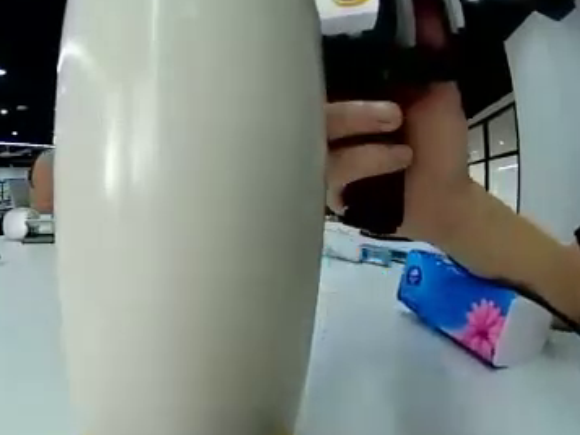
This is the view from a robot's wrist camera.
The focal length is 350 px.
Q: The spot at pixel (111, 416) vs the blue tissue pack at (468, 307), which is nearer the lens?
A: spot at pixel (111, 416)
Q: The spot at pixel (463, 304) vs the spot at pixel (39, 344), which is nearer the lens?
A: spot at pixel (39, 344)
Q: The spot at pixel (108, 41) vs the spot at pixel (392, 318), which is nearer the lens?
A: spot at pixel (108, 41)
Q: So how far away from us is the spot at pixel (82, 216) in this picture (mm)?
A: 56
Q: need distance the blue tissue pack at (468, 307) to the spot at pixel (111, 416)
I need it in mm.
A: 253
